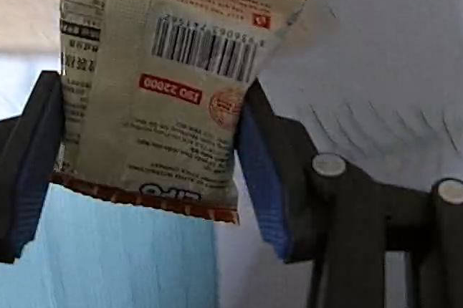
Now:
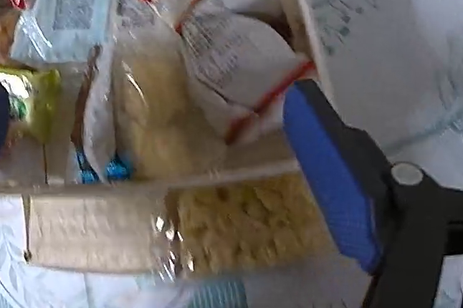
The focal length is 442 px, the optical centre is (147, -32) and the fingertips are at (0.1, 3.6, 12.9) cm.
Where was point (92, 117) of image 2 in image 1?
out of view
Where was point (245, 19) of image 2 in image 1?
out of view
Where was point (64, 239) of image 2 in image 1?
[8, 12]
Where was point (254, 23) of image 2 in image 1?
out of view
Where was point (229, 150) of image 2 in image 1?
out of view
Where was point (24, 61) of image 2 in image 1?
out of view
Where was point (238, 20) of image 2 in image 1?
out of view
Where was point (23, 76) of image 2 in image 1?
out of view
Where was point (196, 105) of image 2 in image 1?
out of view
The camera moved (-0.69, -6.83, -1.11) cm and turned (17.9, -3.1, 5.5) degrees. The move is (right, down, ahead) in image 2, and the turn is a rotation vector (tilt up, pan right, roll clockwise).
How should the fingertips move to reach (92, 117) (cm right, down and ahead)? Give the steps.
Match in image 1: out of view, so can't triangulate
Estimated depth ≈ 22.9 cm
Right of the camera ≈ -3.0 cm
Down from the camera ≈ 8.1 cm
Offset = (right, down, depth) − fingertips = (-3.0, 8.1, 22.9) − (0.1, 3.6, 12.9) = (-3.1, 4.5, 10.0) cm
Between the fingers? no
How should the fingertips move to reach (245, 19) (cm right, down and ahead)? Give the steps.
Match in image 1: out of view, so can't triangulate
Estimated depth ≈ 21.5 cm
Right of the camera ≈ 4.9 cm
Down from the camera ≈ 2.6 cm
Offset = (right, down, depth) − fingertips = (4.9, 2.6, 21.5) − (0.1, 3.6, 12.9) = (4.8, -1.0, 8.6) cm
Between the fingers? no
